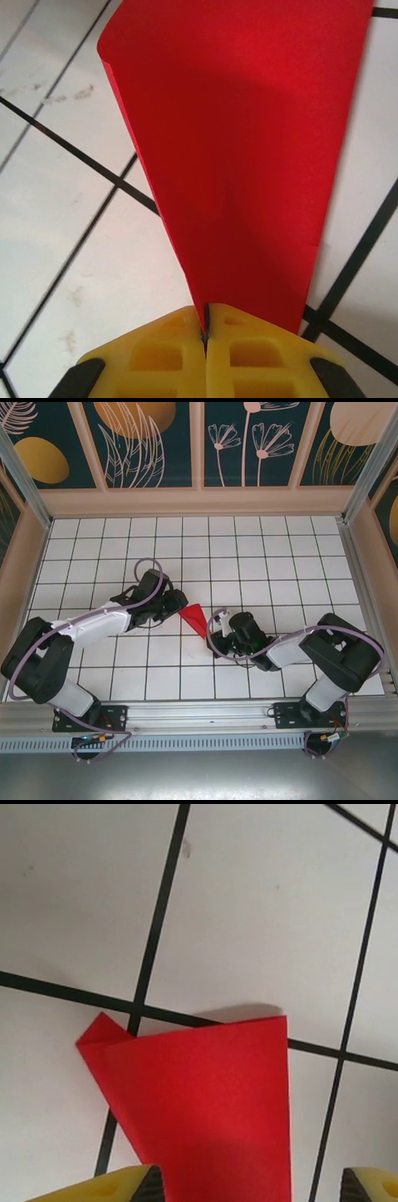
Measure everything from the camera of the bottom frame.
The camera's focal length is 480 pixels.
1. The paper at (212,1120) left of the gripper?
Yes.
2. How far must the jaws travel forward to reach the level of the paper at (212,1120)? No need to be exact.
7 centimeters.
